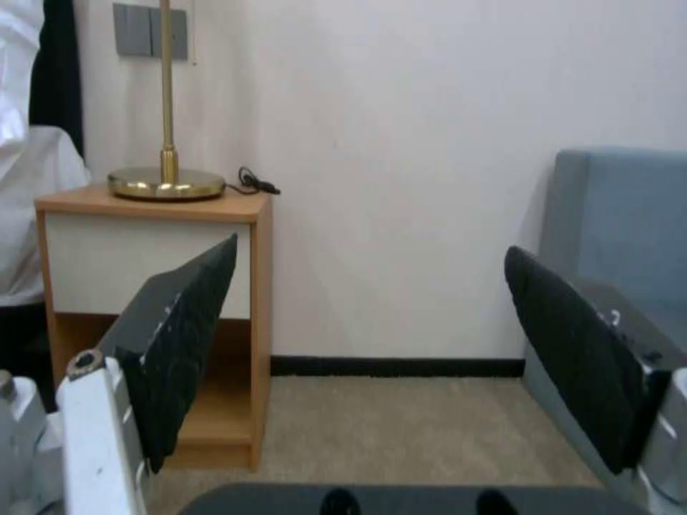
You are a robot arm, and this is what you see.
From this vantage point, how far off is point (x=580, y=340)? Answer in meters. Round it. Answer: Estimated at 0.09 m.
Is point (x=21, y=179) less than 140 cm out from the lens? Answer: Yes.
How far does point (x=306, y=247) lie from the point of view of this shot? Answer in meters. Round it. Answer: I'd say 1.02 m.
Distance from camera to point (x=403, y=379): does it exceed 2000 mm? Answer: No.
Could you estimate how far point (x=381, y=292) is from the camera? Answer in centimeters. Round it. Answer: 106 cm, roughly.
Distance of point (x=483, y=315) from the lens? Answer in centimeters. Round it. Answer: Somewhere near 111 cm.
